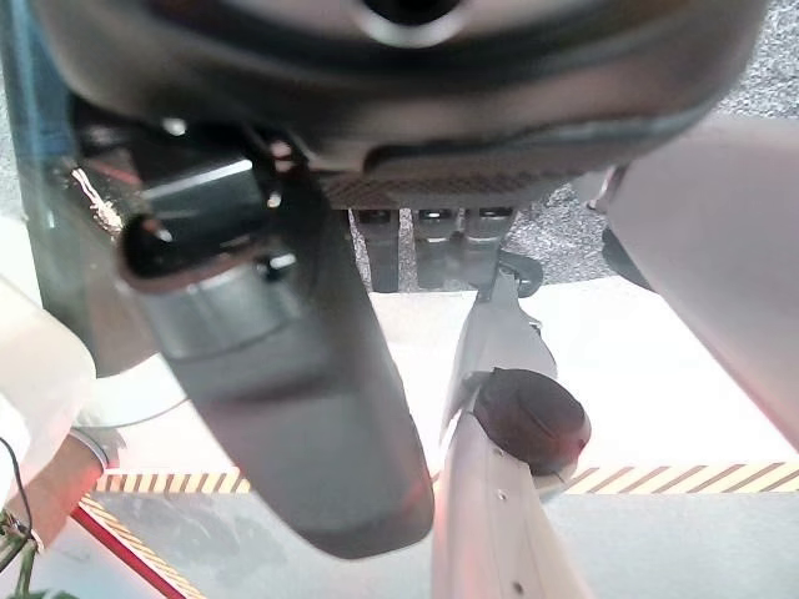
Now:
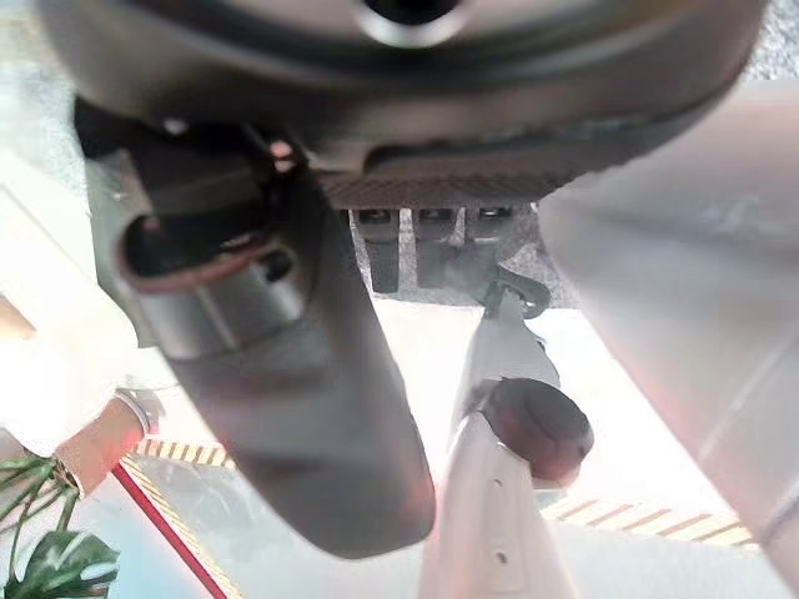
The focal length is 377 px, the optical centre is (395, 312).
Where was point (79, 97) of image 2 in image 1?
on the gripper
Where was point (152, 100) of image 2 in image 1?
on the gripper
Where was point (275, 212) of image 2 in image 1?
on the gripper
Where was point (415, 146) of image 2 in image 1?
on the gripper
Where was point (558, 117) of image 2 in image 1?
on the gripper
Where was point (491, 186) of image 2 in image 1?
on the gripper
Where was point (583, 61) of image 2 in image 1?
on the gripper
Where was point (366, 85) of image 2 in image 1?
on the gripper
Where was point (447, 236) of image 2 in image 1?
on the gripper
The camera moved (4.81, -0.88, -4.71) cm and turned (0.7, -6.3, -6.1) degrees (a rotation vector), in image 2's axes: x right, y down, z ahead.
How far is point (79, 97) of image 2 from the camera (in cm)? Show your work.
Match in image 1: it moves with the camera, so can't triangulate
Depth by eye ≈ 5.4 cm
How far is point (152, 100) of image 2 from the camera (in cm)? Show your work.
Match in image 1: it moves with the camera, so can't triangulate
Depth by eye ≈ 5.4 cm
